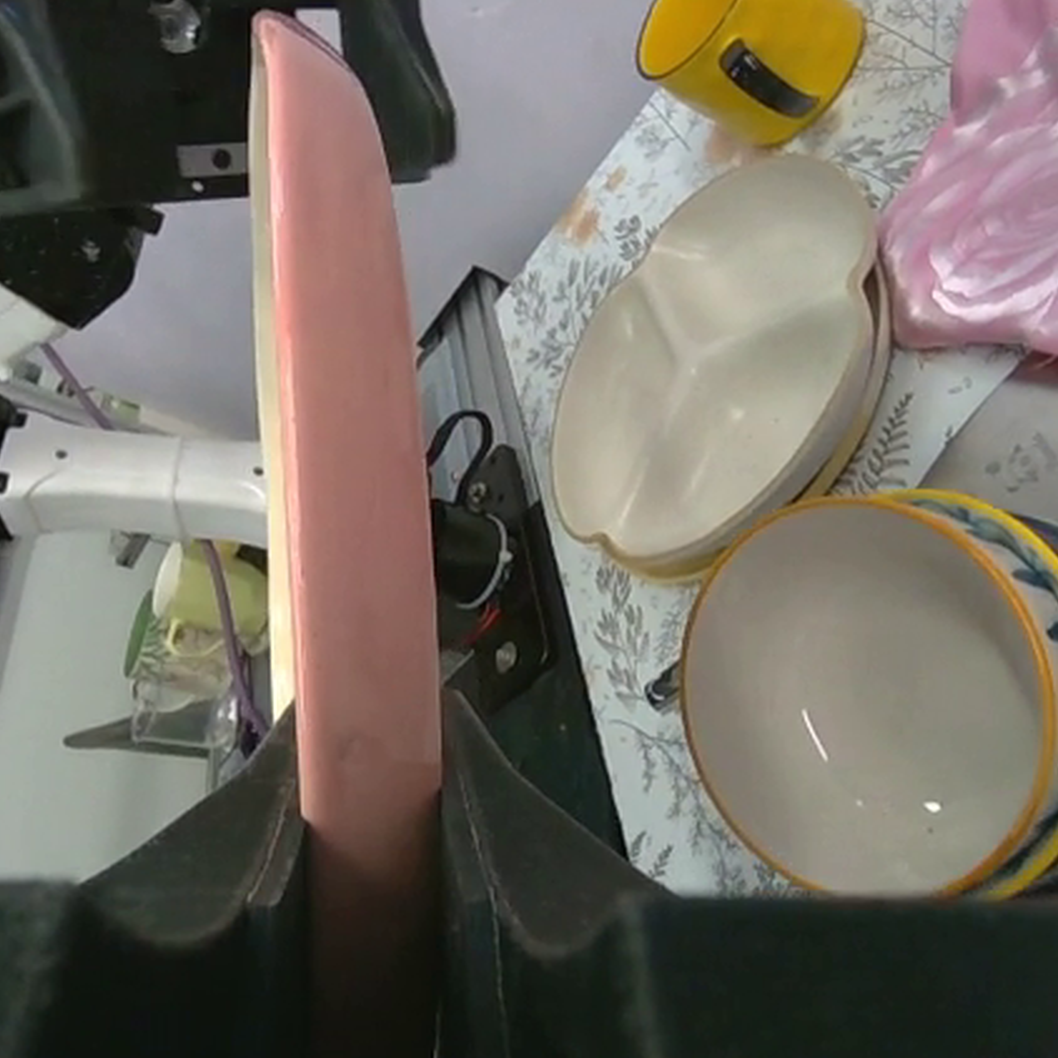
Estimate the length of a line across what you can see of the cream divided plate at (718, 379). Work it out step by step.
Physical span ≈ 19.9 cm
Edge pixels: (590, 539), (861, 197)
Span in pixels = √((861 - 590)² + (539 - 197)²) = 436 px
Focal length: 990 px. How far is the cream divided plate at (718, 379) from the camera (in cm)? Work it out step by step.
Distance = focal length · physical span / span in pixels = 990 · 19.9 / 436 = 45.2 cm
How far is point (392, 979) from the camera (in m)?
0.093
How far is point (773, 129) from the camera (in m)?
0.534
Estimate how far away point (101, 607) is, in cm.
261.3
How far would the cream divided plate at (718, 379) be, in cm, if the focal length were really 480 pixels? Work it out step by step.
Distance = focal length · physical span / span in pixels = 480 · 19.9 / 436 = 21.9 cm
